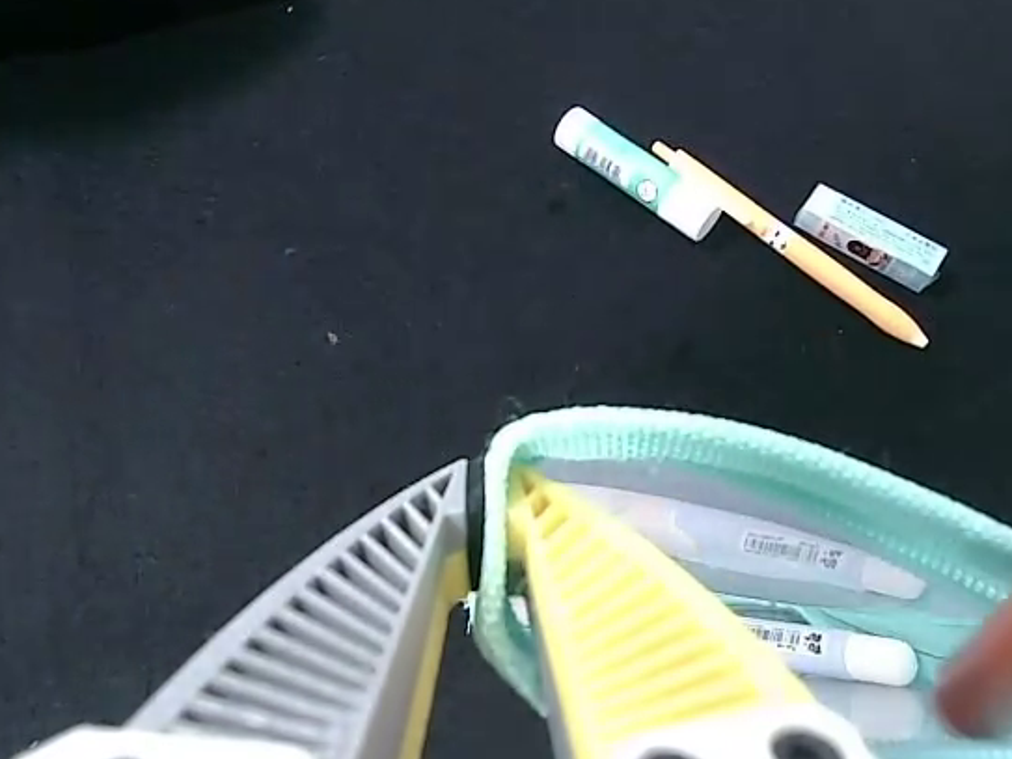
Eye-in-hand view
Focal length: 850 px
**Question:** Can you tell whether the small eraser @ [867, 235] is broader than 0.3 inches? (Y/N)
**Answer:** Y

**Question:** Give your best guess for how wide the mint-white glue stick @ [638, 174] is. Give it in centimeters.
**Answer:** roughly 1.6 centimeters

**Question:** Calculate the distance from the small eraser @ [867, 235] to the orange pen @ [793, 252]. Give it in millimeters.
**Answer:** Just about 26 millimeters.

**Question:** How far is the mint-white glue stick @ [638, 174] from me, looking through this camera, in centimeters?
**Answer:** Somewhere near 30.1 centimeters.

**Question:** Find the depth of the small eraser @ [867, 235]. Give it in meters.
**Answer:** It's about 0.297 meters away.

